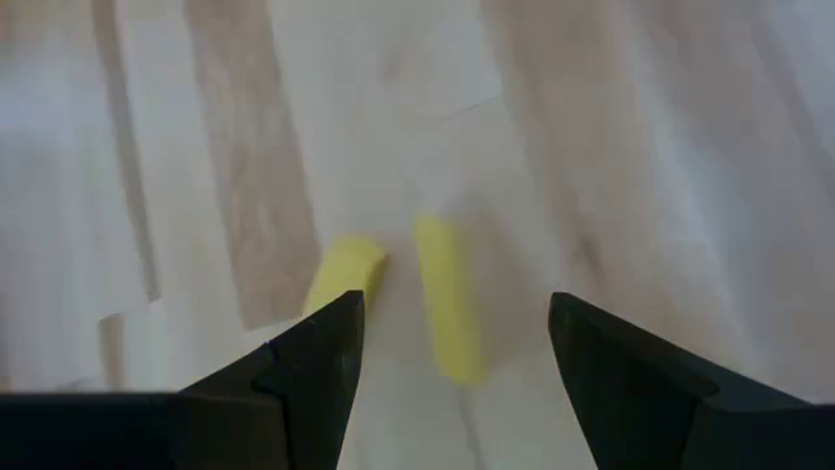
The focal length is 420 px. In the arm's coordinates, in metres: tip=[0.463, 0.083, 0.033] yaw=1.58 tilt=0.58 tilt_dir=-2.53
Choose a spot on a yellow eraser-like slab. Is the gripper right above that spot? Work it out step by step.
Yellow eraser-like slab: at (441, 256)
Where the gripper would land: (488, 301)
Offset right in the image ≈ -0.017 m
Offset up in the image ≈ 0.016 m
Image right, in the arm's axes = (cos(yaw), sin(yaw)) = (cos(1.58), sin(1.58)) = (-0.009, 1.000)
Image up, in the arm's axes = (-sin(yaw), cos(yaw)) = (-1.000, -0.009)
Move = offset right × image right + offset up × image up = -0.017 × (-0.009, 1.000) + 0.016 × (-1.000, -0.009) = (-0.016, -0.017) m
Goal = tip + move = (0.463, 0.083) + (-0.016, -0.017) = (0.447, 0.066) m
Length of the move = √((-0.016)² + (-0.017)²) = 0.023 m
Lined up (within 0.02 m)? 0.023 ≥ 0.02, so no
